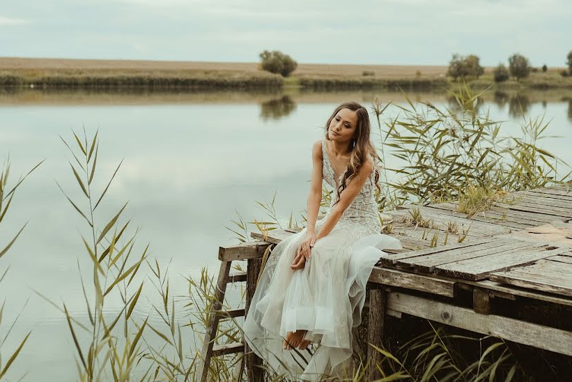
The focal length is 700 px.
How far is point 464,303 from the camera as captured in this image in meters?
4.16

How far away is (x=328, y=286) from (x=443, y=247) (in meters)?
0.92

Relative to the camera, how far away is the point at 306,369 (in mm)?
3981

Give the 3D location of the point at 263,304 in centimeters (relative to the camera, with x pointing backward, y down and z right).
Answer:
(-409, 67, -13)

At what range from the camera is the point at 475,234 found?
5123 millimetres

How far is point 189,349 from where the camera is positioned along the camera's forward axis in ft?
19.7

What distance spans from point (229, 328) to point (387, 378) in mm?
2308

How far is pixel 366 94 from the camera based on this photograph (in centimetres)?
4605

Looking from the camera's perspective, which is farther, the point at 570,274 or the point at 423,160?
the point at 423,160

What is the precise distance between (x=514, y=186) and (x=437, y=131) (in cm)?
156

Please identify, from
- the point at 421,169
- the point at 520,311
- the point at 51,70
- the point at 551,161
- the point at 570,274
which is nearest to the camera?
the point at 570,274

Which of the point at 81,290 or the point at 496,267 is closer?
the point at 496,267

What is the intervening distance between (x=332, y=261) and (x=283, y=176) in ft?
38.3

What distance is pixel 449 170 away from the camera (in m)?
7.53

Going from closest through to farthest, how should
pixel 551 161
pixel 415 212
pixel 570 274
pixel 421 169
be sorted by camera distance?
pixel 570 274
pixel 415 212
pixel 421 169
pixel 551 161

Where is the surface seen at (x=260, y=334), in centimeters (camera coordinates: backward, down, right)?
(-420, 86, -15)

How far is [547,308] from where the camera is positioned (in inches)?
169

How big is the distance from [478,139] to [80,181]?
17.3 feet

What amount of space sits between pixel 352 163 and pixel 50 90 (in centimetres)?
4838

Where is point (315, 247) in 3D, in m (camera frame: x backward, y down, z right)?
(-4.01, 0.32, 0.17)

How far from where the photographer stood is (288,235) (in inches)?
179

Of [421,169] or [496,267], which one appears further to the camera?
[421,169]

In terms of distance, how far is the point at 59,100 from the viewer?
38.3 meters
